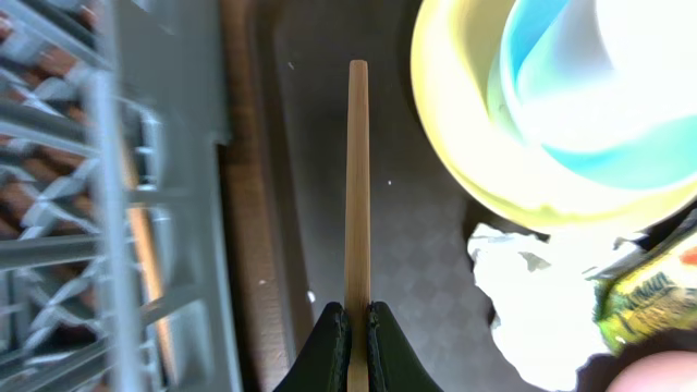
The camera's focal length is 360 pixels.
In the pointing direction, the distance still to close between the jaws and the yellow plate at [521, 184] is 11cm.
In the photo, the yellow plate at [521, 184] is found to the right of the gripper.
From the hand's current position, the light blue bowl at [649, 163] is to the right.
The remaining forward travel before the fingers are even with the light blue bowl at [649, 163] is 9cm.
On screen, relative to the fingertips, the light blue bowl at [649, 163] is higher.
